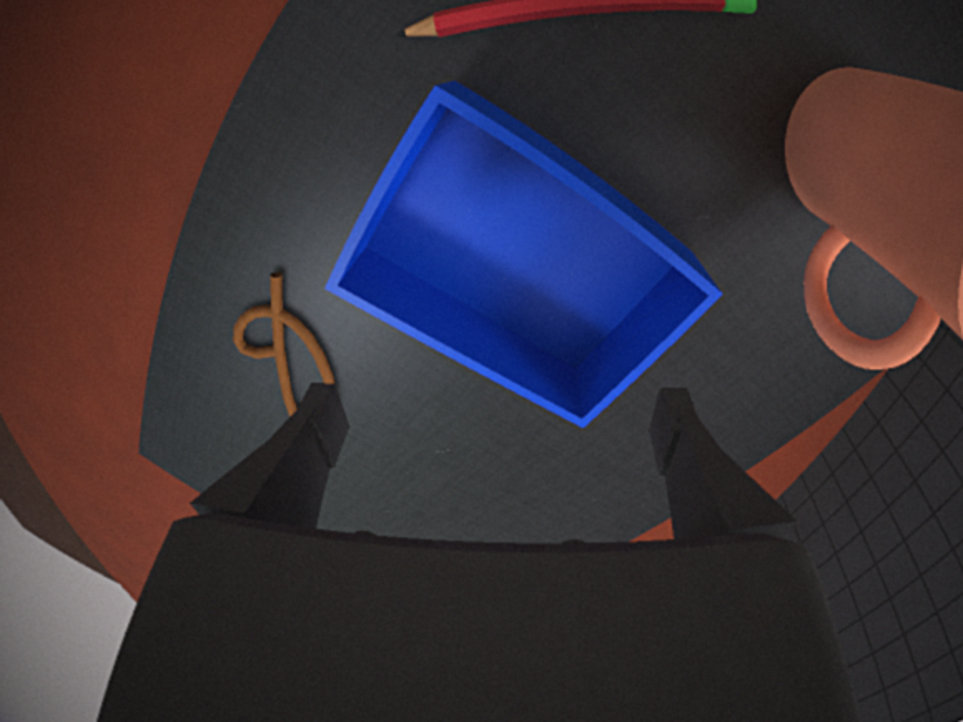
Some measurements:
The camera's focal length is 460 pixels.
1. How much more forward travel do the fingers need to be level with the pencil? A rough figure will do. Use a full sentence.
The gripper's remaining advance to be level with the pencil is 3 inches.
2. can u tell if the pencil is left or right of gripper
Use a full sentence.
The side of the gripper that the pencil is on is the right.
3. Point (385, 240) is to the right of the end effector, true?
no
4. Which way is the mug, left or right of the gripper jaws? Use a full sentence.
To line up with the mug, the gripper must shift right.
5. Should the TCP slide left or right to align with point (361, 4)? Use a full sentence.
Relative to the end effector, point (361, 4) falls on the left.
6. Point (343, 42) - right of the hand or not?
no
